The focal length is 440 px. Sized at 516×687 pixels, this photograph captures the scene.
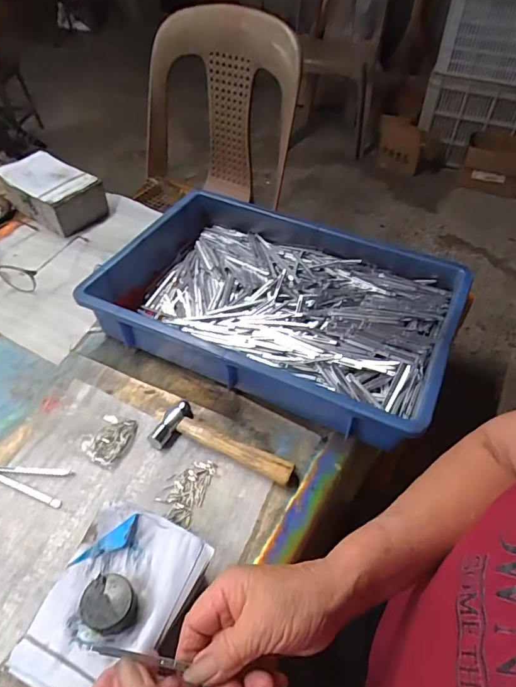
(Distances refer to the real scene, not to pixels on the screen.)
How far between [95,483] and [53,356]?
0.629 feet

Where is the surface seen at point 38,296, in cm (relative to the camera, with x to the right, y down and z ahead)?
(-31.0, -6.5, 63.7)

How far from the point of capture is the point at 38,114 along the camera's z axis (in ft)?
6.86

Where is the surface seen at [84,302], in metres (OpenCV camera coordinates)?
(-0.205, -0.048, 0.531)

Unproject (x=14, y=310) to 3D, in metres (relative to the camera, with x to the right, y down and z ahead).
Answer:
(-0.328, -0.043, 0.607)

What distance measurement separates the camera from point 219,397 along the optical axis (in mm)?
533

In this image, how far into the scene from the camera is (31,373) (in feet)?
1.80

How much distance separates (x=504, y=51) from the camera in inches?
51.71

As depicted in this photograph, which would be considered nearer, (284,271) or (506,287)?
(284,271)

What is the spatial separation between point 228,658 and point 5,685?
17.5 cm

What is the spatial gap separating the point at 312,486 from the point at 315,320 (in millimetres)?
206

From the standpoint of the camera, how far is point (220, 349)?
0.48 meters

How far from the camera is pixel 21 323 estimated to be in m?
0.59

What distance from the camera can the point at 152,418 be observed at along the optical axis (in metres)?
0.51

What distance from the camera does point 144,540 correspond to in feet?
1.24

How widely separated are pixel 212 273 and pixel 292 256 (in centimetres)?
12.0

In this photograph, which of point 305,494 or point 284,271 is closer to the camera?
point 305,494

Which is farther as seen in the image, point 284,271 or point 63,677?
point 284,271

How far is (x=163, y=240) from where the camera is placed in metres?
0.64

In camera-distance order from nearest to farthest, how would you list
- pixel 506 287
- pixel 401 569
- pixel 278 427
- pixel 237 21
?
pixel 401 569 → pixel 278 427 → pixel 237 21 → pixel 506 287

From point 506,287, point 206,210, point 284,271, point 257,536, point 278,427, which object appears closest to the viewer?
point 257,536

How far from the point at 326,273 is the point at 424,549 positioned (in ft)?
1.30

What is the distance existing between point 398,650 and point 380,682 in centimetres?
3.5
